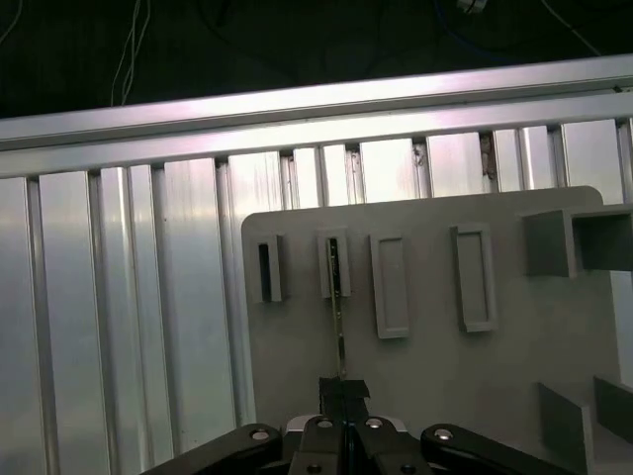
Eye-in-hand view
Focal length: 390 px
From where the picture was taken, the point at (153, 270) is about 0.238 m away.
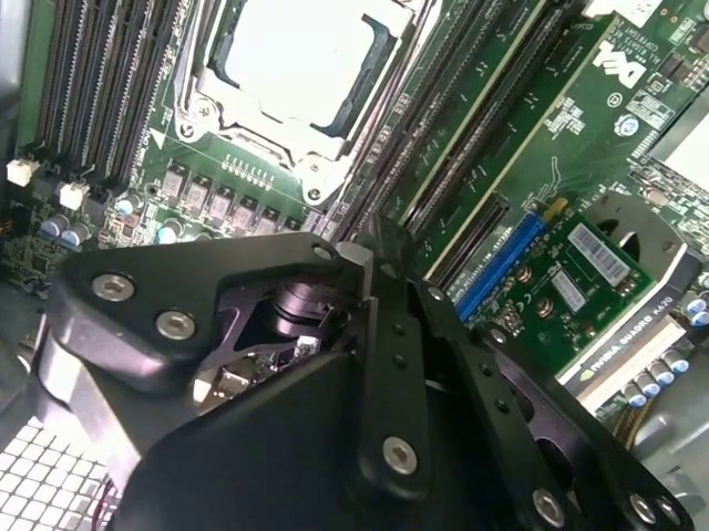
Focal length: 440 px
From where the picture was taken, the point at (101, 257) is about 0.078 m away.
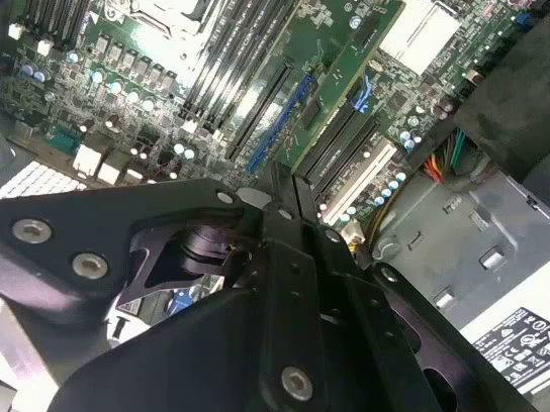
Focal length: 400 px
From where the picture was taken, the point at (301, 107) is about 0.280 m away.
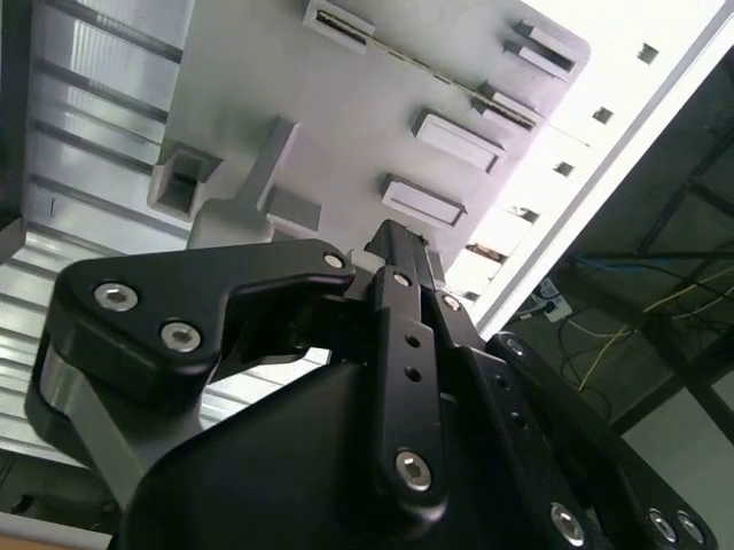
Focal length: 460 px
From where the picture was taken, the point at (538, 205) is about 0.326 m away.
